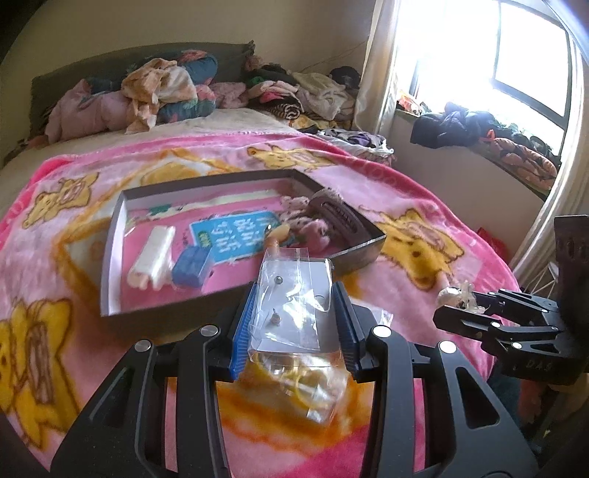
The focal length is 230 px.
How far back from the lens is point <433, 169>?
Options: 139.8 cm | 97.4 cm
139.8 cm
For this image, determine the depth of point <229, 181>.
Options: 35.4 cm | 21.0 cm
35.4 cm
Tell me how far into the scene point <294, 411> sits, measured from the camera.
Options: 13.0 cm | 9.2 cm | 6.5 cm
13.0 cm
